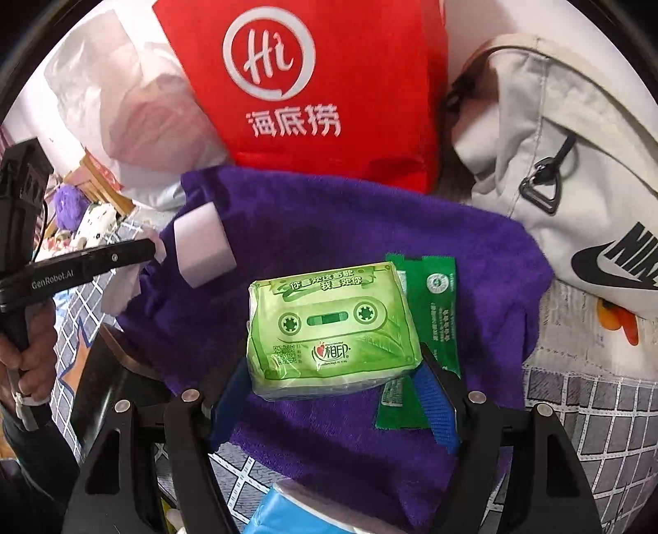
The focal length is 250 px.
[request] From where this photo was taken, how far away is the red bag at (329, 82)?
[reply] 5.3 inches.
[request] Depth to point (509, 235), please.
[reply] 5.8 inches.
[request] Is the green tissue pack at (331, 325) at less than 8 inches from the camera? (Y/N)
[reply] Y.
[request] Compute the depth of the purple towel at (321, 222) in camera coordinates.
[reply] 8.9 inches.
[request] Find the depth of point (432, 407).
[reply] 3.3 inches.
[request] Please identify which of point (423, 71) and point (442, 178) is nearest the camera.
[reply] Point (423, 71).
[request] Along the viewing direction, how far away is point (424, 139)?
[reply] 6.1 inches.
[request] is point (465, 223) nearer to camera compared to point (289, 238)
(Y/N)
[reply] Y.
